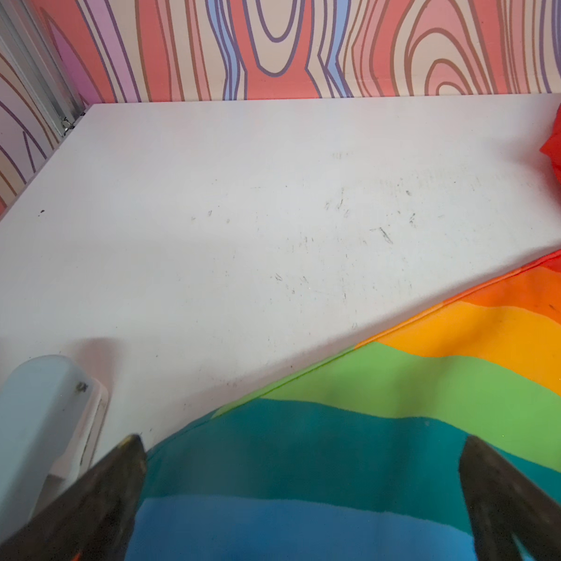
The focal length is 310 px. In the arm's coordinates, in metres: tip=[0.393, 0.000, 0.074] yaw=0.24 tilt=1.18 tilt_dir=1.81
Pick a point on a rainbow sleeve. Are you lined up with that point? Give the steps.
Rainbow sleeve: at (477, 388)
Spot straight below the gripper: (296, 484)
Error right in the image ~ 0.085 m
Error up in the image ~ 0.035 m
Image right, in the arm's axes = (cos(yaw), sin(yaw)) = (cos(0.24), sin(0.24)) = (0.971, 0.238)
Image up, in the arm's axes = (-sin(yaw), cos(yaw)) = (-0.238, 0.971)
Move = error right * image right + error up * image up = 0.085 * (0.971, 0.238) + 0.035 * (-0.238, 0.971) = (0.074, 0.054) m
Goal = tip + move = (0.393, 0.000) + (0.074, 0.054) = (0.467, 0.054) m
Length of the move = sqrt(0.074**2 + 0.054**2) = 0.092 m
Lined up (within 0.02 m)? 0.092 >= 0.02, so no
